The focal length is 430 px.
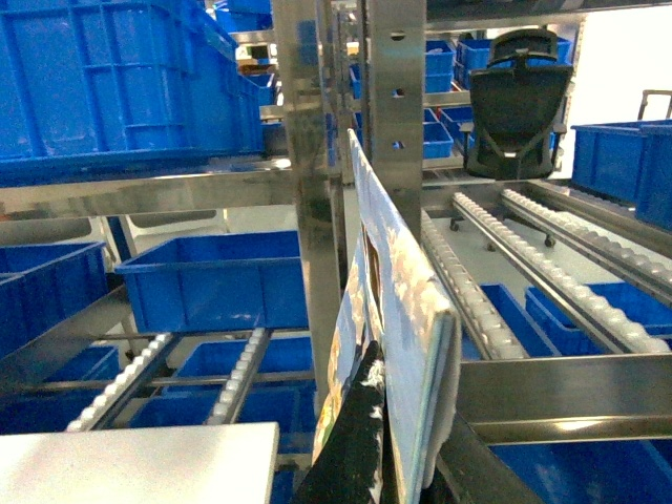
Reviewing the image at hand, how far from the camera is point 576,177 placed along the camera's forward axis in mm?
1179

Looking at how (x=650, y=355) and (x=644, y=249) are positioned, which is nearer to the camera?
(x=650, y=355)

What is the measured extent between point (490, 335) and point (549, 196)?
2.492ft

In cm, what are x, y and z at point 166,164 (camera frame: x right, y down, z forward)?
(-19.0, -10.5, 45.2)

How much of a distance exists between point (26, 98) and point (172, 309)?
2.170ft

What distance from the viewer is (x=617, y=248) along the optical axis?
740 mm

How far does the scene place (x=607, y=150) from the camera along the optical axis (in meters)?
1.059

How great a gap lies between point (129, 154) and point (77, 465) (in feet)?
1.319

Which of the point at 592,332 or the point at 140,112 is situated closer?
the point at 140,112

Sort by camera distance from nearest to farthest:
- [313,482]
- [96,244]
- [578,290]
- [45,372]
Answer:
[313,482], [578,290], [45,372], [96,244]

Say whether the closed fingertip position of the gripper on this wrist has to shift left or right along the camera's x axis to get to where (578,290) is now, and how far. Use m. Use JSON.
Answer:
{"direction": "right", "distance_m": 0.322}

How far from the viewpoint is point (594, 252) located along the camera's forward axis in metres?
0.786

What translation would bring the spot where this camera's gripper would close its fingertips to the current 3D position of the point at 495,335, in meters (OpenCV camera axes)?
(0.167, 0.063, 0.395)

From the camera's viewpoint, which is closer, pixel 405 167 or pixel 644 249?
pixel 405 167

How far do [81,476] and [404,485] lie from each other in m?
0.602

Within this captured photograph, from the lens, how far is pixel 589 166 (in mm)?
1130

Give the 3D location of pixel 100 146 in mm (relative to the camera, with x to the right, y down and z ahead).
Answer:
(-236, -112, 408)

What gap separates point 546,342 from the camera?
1.109 meters

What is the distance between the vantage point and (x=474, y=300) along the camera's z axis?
0.579m

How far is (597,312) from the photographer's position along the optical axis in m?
0.544

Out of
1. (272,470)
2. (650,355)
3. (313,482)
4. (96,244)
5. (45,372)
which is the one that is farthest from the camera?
(96,244)

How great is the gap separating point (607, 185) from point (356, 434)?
1220 millimetres

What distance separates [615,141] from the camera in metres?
1.027

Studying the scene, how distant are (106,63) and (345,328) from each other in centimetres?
36.7

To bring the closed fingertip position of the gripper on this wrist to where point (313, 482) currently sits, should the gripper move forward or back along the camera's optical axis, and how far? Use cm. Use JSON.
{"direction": "back", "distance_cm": 3.9}

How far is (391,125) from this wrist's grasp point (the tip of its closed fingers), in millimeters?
352

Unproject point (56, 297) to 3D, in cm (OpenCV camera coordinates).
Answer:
(-71.4, 8.7, 104.6)
